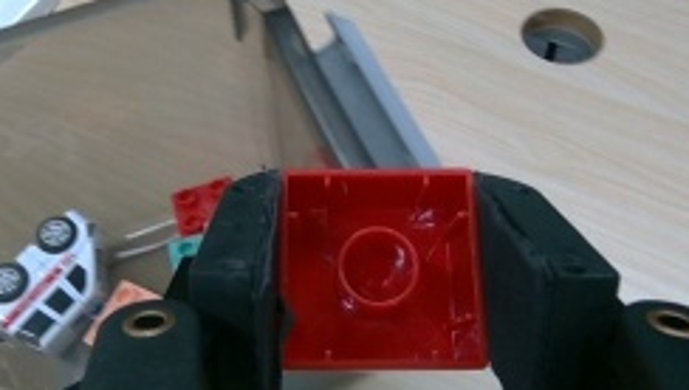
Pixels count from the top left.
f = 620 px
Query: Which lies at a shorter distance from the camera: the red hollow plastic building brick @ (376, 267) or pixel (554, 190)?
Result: Closer: the red hollow plastic building brick @ (376, 267)
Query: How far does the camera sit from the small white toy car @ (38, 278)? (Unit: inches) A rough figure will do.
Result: Somewhere near 10 in.
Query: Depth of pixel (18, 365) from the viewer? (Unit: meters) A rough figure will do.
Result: Around 0.28 m.
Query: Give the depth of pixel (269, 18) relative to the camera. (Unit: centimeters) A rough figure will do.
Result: It's 21 cm away.
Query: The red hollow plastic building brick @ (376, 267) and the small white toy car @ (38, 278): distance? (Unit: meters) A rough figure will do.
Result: Roughly 0.21 m in a straight line.
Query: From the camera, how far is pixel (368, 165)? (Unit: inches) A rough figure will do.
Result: Pixel (368, 165) sits about 7 in away.
